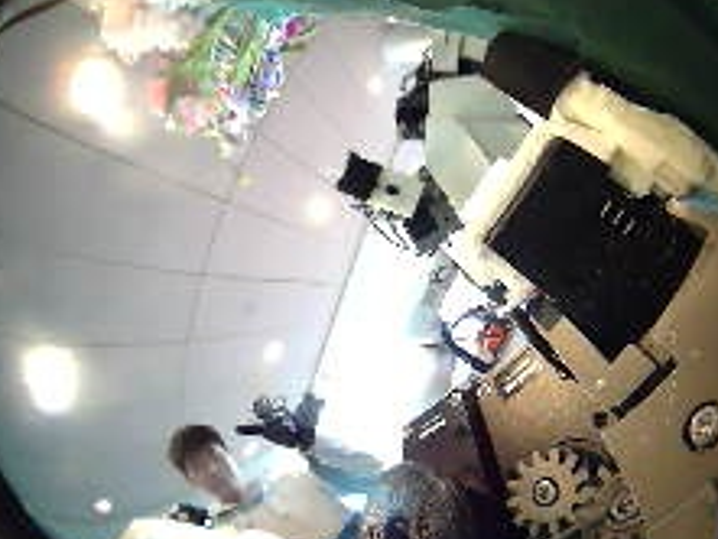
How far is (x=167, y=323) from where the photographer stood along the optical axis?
1.332 metres

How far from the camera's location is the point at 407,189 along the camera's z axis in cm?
15.0

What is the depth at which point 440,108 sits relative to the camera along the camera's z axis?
0.122 metres

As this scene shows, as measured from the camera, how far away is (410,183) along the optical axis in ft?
0.494

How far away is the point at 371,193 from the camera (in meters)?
0.152

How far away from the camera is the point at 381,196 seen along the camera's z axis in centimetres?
15.2

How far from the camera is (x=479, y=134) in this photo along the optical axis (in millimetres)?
116
